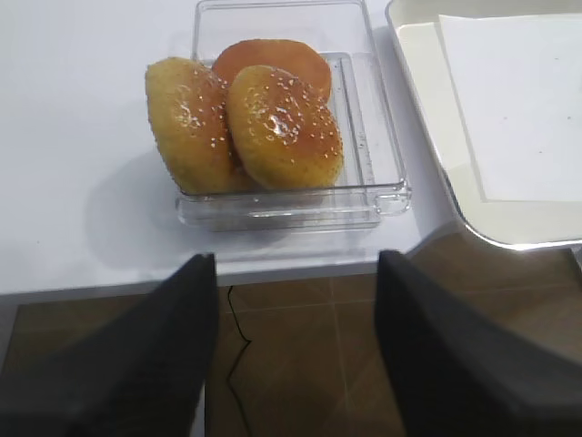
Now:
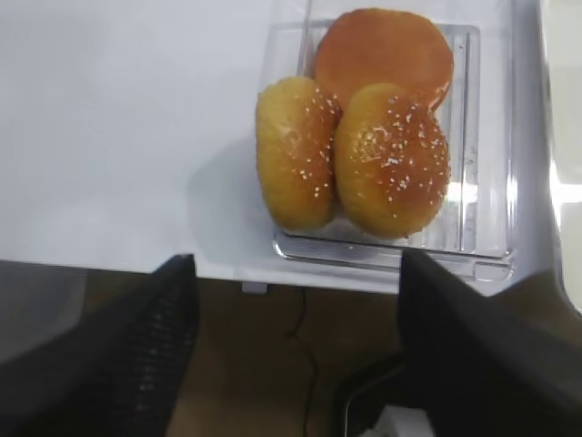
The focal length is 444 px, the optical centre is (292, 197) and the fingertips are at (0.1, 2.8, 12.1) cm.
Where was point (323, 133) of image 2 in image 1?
[213, 95]
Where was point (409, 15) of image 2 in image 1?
[288, 41]
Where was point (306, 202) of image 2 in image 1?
[203, 151]
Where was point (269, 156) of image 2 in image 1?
[159, 106]
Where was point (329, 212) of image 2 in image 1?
[231, 174]
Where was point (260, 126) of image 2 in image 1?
[149, 83]
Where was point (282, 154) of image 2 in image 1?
[172, 103]
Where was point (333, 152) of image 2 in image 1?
[225, 112]
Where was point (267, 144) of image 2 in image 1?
[157, 96]
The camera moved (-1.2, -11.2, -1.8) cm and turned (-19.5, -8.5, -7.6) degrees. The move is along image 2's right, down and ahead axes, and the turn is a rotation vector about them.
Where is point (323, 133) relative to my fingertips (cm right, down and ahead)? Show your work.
Same point in image 1: (213, 95)
Lens distortion: small
With the camera's turn undone = (213, 95) rotated by (19.5, 8.5, 7.6) degrees = (300, -89)
Disparity in y = -89 - 133 = -222 px
Pixels from centre = -89 - 197 = -286 px
Depth = (focal length * move down - pixels from centre * move ahead) / disparity = (444 * (-11.2) - (-286) * (-1.8)) / (-222) = (-4972.8 - 514.8) / (-222) = -5487.6 / (-222) = 24.7 cm
Right of the camera = (x - centre x) * depth / focal length = (323 - 292) * 24.7 / 444 = 1.7 cm
Down from the camera = (y - centre y) * depth / focal length = (133 - 197) * 24.7 / 444 = -3.6 cm
From the fingertips = (right, down, depth) - fingertips = (1.7, -3.6, 24.7) - (0.1, 2.8, 12.1) = (1.6, -6.4, 12.6) cm
Would the fingertips close on that exact spot? no
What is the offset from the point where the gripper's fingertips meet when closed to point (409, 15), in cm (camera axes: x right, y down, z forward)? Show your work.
Same point in image 1: (288, 41)
Lens distortion: small
With the camera's turn undone = (288, 41) rotated by (19.5, 8.5, 7.6) degrees = (398, -159)
Disparity in y = -159 - 15 = -174 px
Pixels from centre = -159 - 197 = -356 px
Depth = (focal length * move down - pixels from centre * move ahead) / disparity = (444 * (-11.2) - (-356) * (-1.8)) / (-174) = (-4972.8 - 640.8) / (-174) = -5613.6 / (-174) = 32.3 cm
Right of the camera: about 8.4 cm
Down from the camera: about -13.0 cm
From the fingertips = (right, down, depth) - fingertips = (8.4, -13.0, 32.3) - (0.1, 2.8, 12.1) = (8.3, -15.8, 20.2) cm
Would the fingertips close on that exact spot? no
